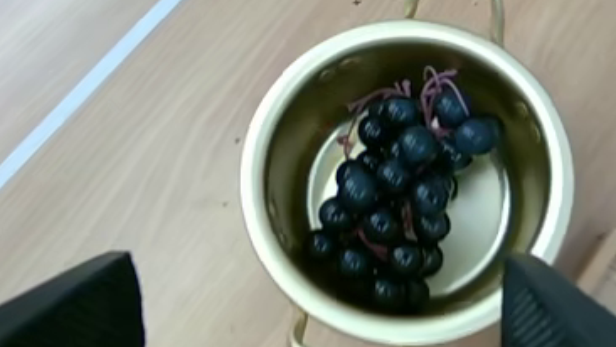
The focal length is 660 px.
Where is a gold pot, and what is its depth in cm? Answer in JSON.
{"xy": [512, 204], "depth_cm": 37.8}
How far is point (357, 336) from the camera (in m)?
0.30
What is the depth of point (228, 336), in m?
0.37
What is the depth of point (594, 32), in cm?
42.7
